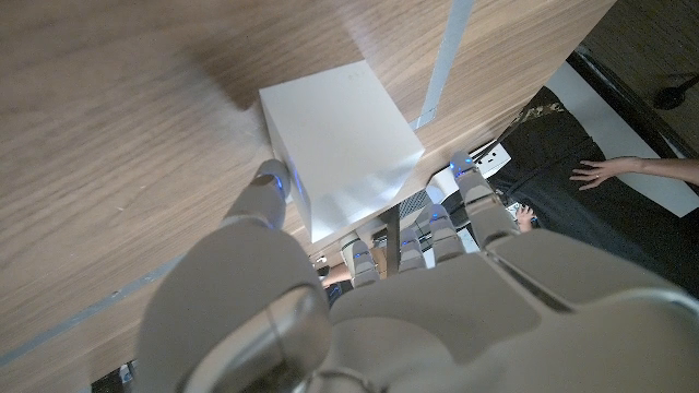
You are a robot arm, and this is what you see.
Q1. Out of the surface at (526, 94) and the surface at (317, 168), which is closer in?
A1. surface at (317, 168)

Q2. Work out how far the surface at (96, 320) is from the surface at (609, 94). Answer in inches. Round it. Leave out the unit.
A2. 64

Q3. depth from camera for the surface at (622, 226)
Answer in inches. Round it. Leave out the unit.
A3. 38

Q4. What is the distance between the camera and the surface at (609, 94) (inches)? Round it. Leave out the unit.
A4. 39

Q5. How far back from the lens is the surface at (237, 71) (inches)? Round it. Leave out the unit.
A5. 4

Q6. What is the distance between the surface at (600, 228) and the surface at (317, 168), measured point to point (inches)? Round it. Leave out the unit.
A6. 53

Q7. Is the distance from the camera to the surface at (96, 320) greater than the distance to the surface at (600, 228)? Yes or no?
A7. No

